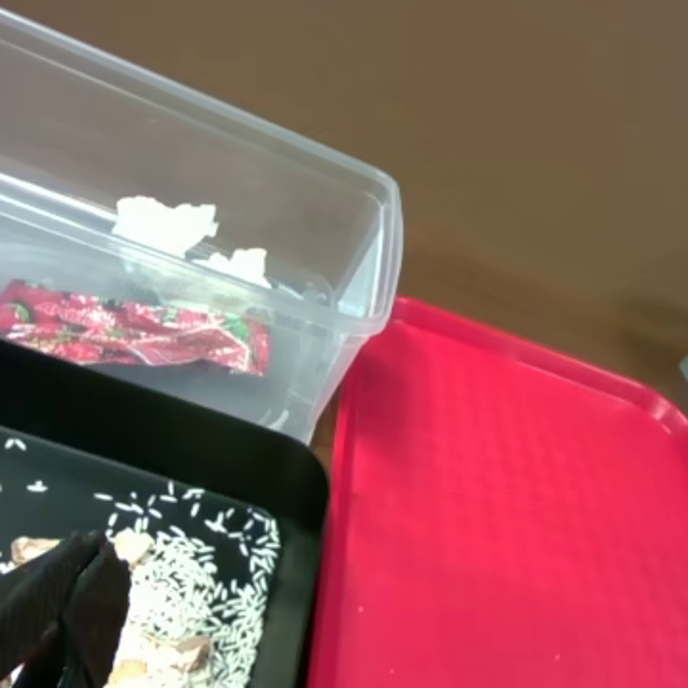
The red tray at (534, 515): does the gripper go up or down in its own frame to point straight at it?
Down
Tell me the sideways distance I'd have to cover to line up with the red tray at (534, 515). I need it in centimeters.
6.6 centimeters right
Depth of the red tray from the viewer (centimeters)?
About 36.5 centimeters
